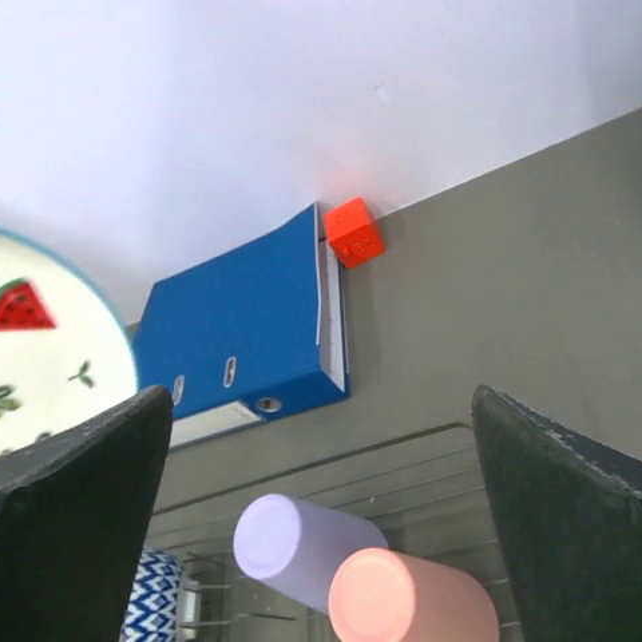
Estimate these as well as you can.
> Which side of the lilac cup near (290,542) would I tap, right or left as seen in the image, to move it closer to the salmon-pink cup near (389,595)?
Left.
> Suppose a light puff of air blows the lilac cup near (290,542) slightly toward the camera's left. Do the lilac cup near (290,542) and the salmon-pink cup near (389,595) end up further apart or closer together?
Further apart.
